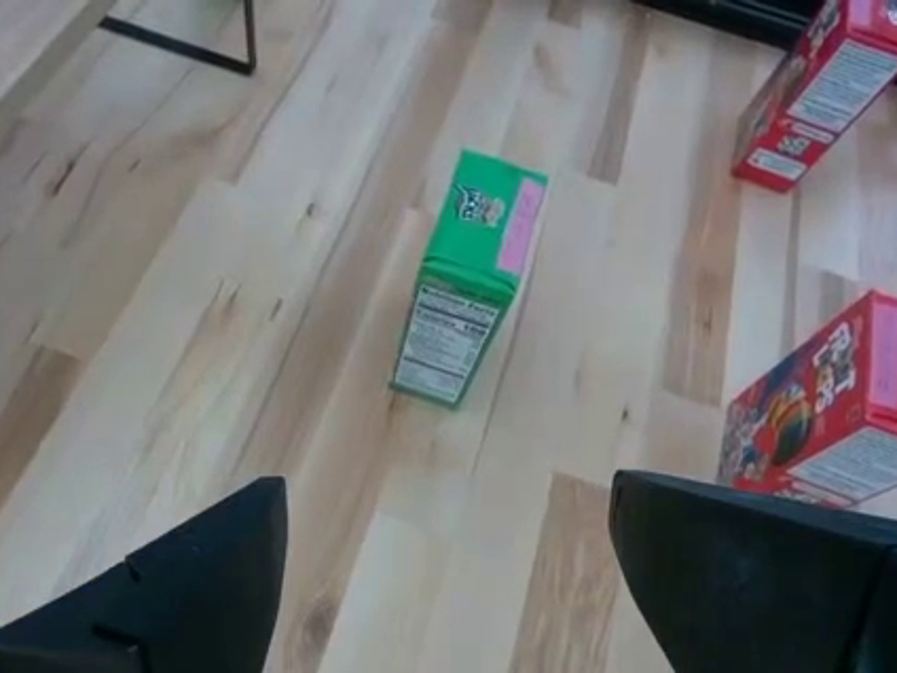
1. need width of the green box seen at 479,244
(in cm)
4.1
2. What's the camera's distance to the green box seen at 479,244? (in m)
0.291
